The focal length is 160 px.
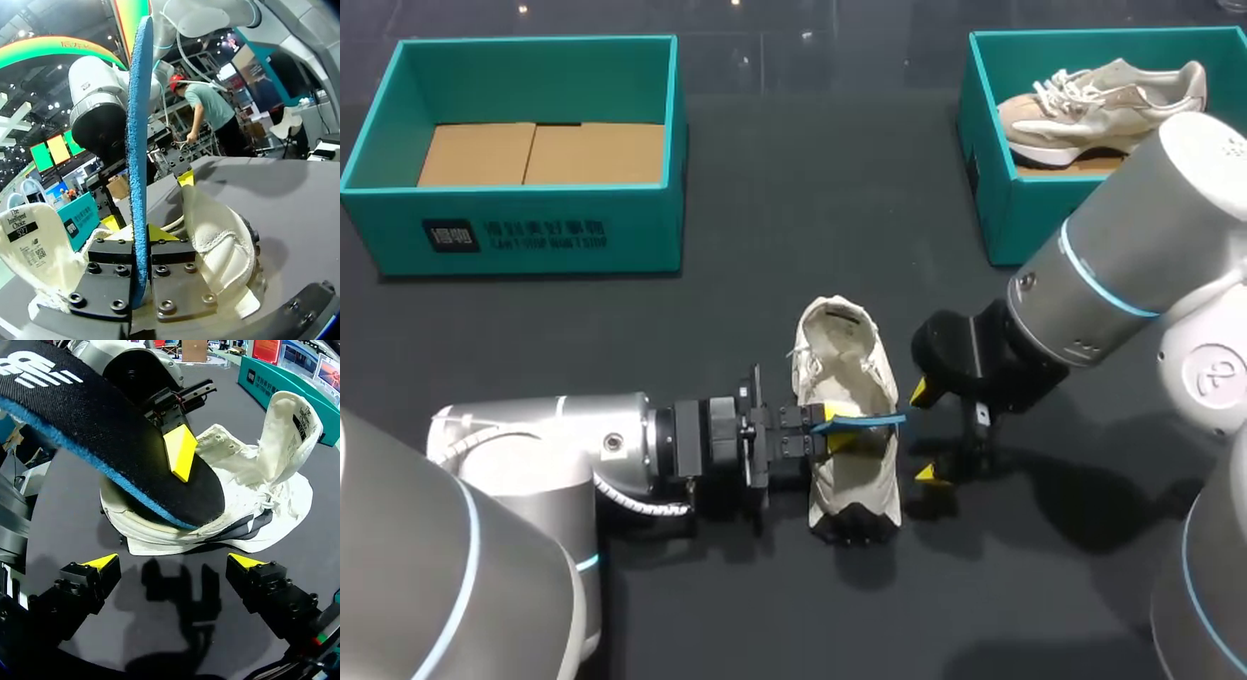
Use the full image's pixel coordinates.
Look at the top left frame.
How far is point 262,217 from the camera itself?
19.1 cm

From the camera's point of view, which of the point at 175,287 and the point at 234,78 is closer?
the point at 175,287

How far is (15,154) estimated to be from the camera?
174.73 inches

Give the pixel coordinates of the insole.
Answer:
(137, 132)

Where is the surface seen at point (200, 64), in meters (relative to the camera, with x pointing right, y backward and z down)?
(0.585, -2.191, -1.786)

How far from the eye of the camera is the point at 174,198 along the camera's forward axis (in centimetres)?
49.0

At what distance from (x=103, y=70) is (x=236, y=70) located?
15.514ft

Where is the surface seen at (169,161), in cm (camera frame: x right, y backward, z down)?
(0.0, -17.9, -1.1)

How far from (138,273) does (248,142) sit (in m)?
2.84

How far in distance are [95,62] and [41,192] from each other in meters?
6.29

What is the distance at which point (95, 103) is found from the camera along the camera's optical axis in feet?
0.44

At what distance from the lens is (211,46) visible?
3616 millimetres

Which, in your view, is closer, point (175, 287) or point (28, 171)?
point (175, 287)

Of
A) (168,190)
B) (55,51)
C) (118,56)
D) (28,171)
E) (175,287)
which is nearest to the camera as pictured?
(175,287)

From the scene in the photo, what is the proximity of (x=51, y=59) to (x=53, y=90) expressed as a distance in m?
1.61

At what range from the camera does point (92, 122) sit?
5.52 inches

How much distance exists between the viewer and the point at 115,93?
0.691ft

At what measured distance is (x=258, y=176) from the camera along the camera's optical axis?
319 millimetres
